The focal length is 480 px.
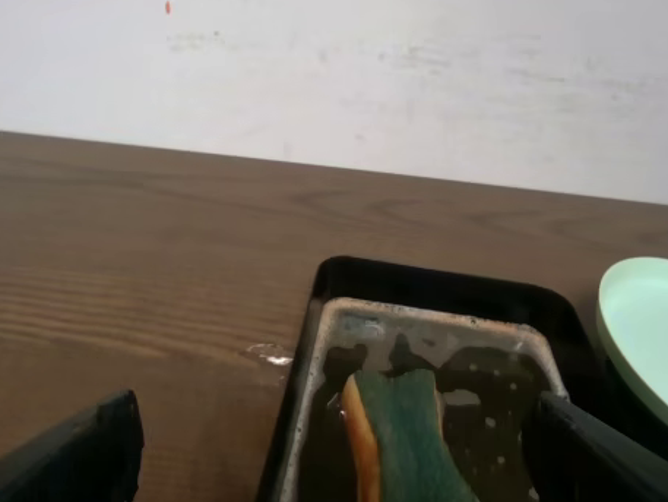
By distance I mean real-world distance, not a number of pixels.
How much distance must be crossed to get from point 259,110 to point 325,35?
116 mm

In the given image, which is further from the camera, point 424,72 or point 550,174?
point 550,174

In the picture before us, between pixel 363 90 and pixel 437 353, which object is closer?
pixel 437 353

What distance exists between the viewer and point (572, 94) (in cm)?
54.7

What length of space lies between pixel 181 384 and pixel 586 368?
26.0 cm

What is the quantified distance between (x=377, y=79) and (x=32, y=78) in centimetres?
41.0

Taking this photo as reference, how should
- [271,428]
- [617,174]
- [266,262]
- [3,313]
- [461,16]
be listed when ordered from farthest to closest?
1. [617,174]
2. [461,16]
3. [266,262]
4. [3,313]
5. [271,428]

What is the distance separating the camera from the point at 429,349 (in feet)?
1.11

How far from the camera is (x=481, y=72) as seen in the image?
53.7 centimetres

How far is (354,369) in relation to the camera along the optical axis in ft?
1.04

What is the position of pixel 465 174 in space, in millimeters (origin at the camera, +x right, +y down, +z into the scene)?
(168, -97, 606)

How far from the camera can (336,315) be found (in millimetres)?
358

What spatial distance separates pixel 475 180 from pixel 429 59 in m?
0.17

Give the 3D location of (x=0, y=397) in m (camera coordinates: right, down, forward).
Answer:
(-0.194, 0.085, 0.274)

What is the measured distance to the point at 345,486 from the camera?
24.6 cm

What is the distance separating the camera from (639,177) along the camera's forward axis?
60.1 cm

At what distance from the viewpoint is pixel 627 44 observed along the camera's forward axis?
516mm

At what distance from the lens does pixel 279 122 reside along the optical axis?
1.893 feet

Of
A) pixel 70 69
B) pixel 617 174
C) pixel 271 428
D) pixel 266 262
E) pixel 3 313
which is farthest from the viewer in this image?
pixel 617 174

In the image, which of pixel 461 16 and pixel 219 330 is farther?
pixel 461 16

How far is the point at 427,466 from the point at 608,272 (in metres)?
0.22

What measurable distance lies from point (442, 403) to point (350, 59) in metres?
0.39

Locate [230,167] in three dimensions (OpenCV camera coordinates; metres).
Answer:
(-0.126, -0.101, 0.575)
